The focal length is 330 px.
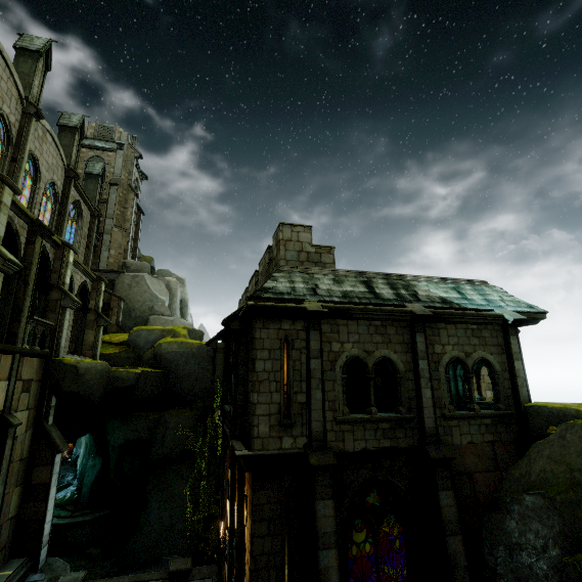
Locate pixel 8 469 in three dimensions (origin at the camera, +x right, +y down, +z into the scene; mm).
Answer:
(-10439, 6619, 11744)

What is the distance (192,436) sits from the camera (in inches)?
752

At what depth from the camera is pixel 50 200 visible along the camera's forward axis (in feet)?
71.1

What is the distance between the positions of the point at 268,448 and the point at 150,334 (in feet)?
56.2

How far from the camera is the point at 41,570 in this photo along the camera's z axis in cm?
1305

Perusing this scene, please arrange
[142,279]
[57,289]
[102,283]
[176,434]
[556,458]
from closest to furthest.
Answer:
[556,458]
[57,289]
[176,434]
[102,283]
[142,279]

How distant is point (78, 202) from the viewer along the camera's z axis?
85.4 ft

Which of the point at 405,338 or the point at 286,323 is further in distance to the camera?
the point at 405,338

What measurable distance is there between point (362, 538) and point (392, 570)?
2677mm

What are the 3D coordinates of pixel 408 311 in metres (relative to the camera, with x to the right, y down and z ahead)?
(3.97, 0.70, 11.20)

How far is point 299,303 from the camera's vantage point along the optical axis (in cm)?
1066

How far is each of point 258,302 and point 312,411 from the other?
369 centimetres

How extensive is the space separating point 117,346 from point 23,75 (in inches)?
682

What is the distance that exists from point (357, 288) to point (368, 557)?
37.9 ft

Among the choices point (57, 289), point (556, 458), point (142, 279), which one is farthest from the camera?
point (142, 279)

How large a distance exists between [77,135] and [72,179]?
3910mm

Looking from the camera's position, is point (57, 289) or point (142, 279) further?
point (142, 279)

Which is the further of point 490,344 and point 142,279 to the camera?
point 142,279

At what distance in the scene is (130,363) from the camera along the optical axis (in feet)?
74.0

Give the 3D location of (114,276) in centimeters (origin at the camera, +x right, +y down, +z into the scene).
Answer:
(-1674, -134, 3041)

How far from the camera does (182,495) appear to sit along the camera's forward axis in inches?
690

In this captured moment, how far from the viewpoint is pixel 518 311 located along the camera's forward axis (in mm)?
12928

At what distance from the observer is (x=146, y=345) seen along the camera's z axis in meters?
23.2
